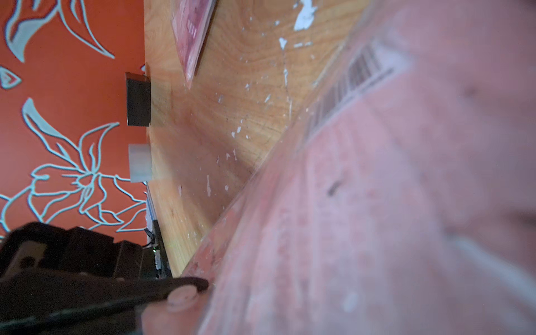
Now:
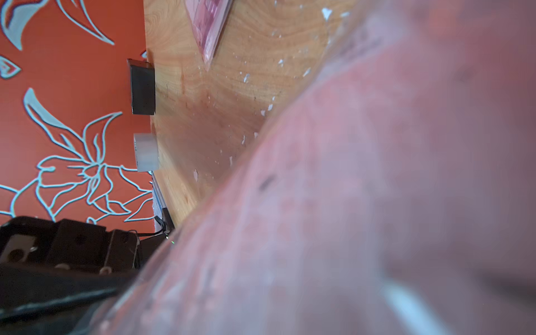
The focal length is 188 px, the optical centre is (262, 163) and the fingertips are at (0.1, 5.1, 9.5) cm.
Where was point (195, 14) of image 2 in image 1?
[179, 35]
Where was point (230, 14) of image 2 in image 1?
[207, 36]
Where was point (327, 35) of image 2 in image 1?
[283, 64]
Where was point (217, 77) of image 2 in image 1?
[198, 96]
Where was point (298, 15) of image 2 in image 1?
[260, 42]
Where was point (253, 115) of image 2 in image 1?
[225, 136]
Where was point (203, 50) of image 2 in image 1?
[185, 69]
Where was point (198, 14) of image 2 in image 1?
[181, 34]
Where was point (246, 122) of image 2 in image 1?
[220, 142]
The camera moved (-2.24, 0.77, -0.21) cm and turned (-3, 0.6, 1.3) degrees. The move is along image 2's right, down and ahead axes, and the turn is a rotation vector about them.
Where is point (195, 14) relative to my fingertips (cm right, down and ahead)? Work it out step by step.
Match in image 1: (179, 35)
Lens distortion: small
With the camera's turn undone = (179, 35) rotated by (3, -0.6, -1.3) degrees = (170, 21)
Disparity in x = 170 - 195 = -25 px
Pixels from centre = 170 - 262 = -92 px
Depth = (focal length * move right - pixels from centre * move ahead) / disparity = (188 * (-2.24) - (-92) * (-0.21)) / (-25) = (-421.12 - 19.32) / (-25) = -440.44 / (-25) = 17.6 cm
Right of the camera ~ -6.3 cm
Down from the camera ~ -13.0 cm
From the fingertips = (right, down, depth) - fingertips = (-6.3, -13.0, 17.6) - (0.1, 5.1, 9.5) = (-6.4, -18.1, 8.1) cm
Would the fingertips close on that exact spot? no
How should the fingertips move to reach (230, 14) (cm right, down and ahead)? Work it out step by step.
Match in image 1: (207, 36)
Lens distortion: small
With the camera's turn undone = (207, 36) rotated by (3, -0.6, -1.3) degrees = (200, 22)
Disparity in x = 200 - 230 = -30 px
Pixels from centre = 200 - 262 = -62 px
Depth = (focal length * move right - pixels from centre * move ahead) / disparity = (188 * (-2.24) - (-62) * (-0.21)) / (-30) = (-421.12 - 13.02) / (-30) = -434.14 / (-30) = 14.5 cm
Right of the camera ~ -2.5 cm
Down from the camera ~ -10.7 cm
From the fingertips = (right, down, depth) - fingertips = (-2.5, -10.7, 14.5) - (0.1, 5.1, 9.5) = (-2.6, -15.8, 5.0) cm
Would the fingertips close on that exact spot? no
